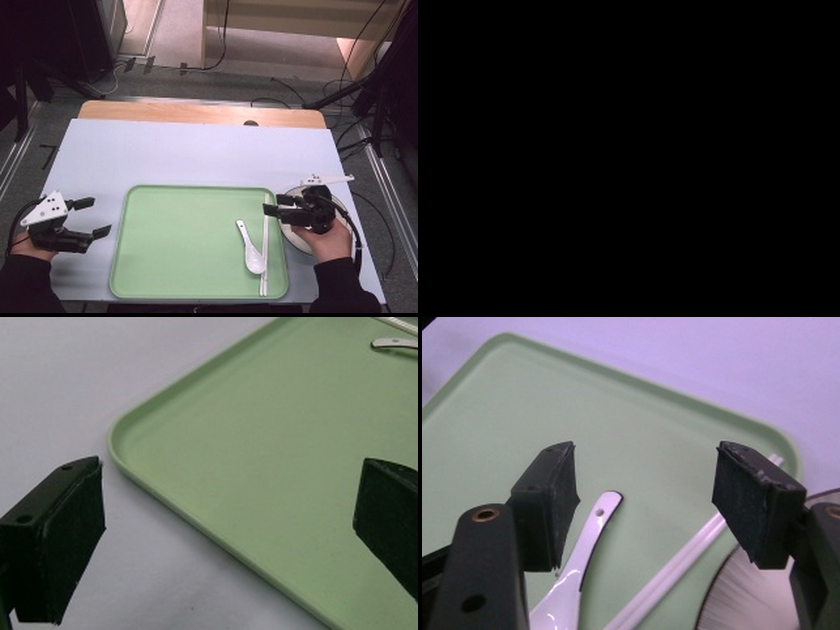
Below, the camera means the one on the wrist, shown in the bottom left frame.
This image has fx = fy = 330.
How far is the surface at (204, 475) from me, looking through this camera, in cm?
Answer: around 21.1 centimeters
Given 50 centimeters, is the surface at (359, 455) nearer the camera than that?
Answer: yep
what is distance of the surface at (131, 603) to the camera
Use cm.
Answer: around 16.0 centimeters
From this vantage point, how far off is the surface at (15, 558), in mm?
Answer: around 66 millimeters
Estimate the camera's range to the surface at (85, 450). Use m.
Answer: around 0.222 meters
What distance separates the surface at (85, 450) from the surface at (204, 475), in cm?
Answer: around 8.4 centimeters
